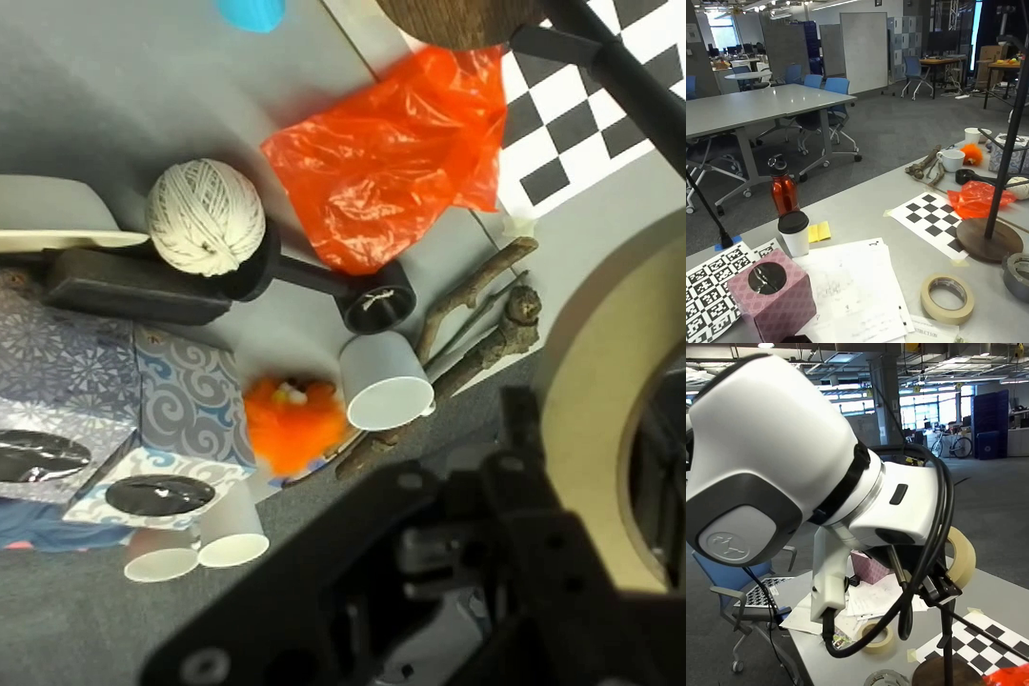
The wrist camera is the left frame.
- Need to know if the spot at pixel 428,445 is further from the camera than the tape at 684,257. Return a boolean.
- true
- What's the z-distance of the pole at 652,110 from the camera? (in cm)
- ~29 cm
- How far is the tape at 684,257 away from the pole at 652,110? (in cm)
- ~19 cm
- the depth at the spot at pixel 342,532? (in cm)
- ~11 cm
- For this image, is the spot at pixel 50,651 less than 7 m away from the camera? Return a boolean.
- true
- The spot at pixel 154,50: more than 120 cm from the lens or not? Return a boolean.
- false
